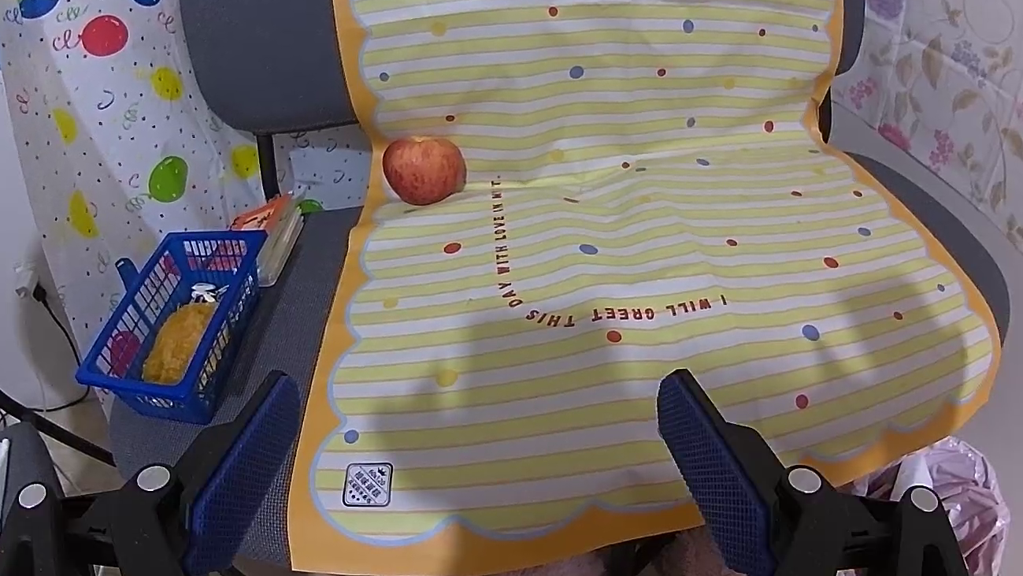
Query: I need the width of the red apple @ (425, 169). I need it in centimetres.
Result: approx. 8.2 cm
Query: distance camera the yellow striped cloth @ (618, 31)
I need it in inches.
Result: approx. 17.2 in
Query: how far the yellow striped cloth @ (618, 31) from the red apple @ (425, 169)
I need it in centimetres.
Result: approx. 23.8 cm
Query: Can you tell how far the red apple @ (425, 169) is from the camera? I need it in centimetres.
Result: approx. 46.3 cm
